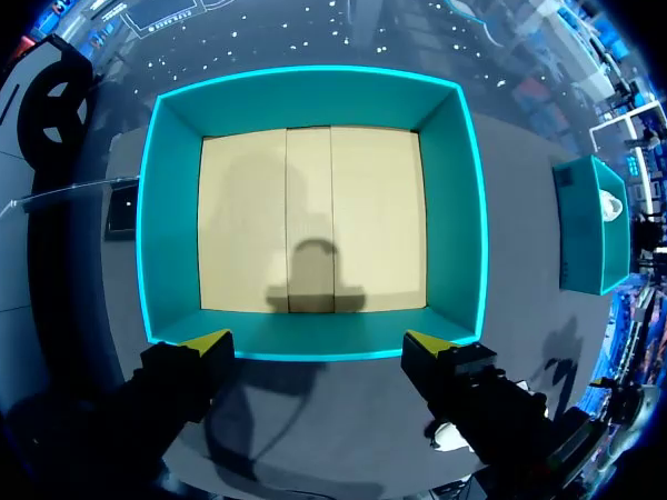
Comparing the point at [149, 308] and the shoebox at [315, 95], the smaller distance from the camera belongs to the point at [149, 308].
Out of the point at [437, 437] and the point at [467, 165], the one further from the camera is the point at [437, 437].
The 3D distance between the point at [467, 165] and the shoebox at [315, 95] comes to 20 cm.
Going straight from the point at [517, 299] to the point at [248, 178] covers 54 cm.
In this image, the depth of the point at [248, 178] is roughly 32 cm.
Of the point at [146, 221] and the point at [517, 299], the more remote from the camera is the point at [517, 299].
